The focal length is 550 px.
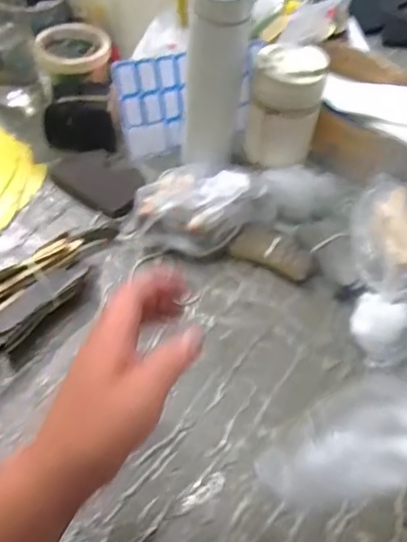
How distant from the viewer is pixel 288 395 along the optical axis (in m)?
0.511

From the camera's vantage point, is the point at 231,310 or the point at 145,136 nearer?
the point at 231,310

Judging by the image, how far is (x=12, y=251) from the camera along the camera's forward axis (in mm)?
595

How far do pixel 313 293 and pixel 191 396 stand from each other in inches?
6.78

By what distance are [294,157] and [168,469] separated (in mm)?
370

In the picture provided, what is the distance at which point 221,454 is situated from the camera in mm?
476

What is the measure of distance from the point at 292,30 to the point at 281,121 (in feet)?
0.514

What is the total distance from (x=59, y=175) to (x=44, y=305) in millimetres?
206

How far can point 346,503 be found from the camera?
1.477ft

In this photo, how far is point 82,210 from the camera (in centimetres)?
64.7

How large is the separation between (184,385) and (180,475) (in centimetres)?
7.9

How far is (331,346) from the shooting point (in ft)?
1.784

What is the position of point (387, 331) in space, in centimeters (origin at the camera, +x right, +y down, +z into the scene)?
(17.9, 5.7, 53.3)

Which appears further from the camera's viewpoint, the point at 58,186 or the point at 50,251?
the point at 58,186

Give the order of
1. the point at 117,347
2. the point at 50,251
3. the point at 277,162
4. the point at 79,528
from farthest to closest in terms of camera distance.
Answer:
the point at 277,162
the point at 50,251
the point at 79,528
the point at 117,347

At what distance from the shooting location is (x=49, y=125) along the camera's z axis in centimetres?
66.7

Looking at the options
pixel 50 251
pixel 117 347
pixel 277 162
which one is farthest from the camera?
pixel 277 162

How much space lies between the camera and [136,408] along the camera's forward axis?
0.317 m

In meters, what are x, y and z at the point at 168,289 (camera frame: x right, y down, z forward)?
(-0.022, 0.011, 0.373)

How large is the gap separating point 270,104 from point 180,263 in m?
0.198

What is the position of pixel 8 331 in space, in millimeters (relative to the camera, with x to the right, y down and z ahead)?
(-170, 51, 498)

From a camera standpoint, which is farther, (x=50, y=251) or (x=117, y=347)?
(x=50, y=251)

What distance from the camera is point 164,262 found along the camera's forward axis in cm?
60.3
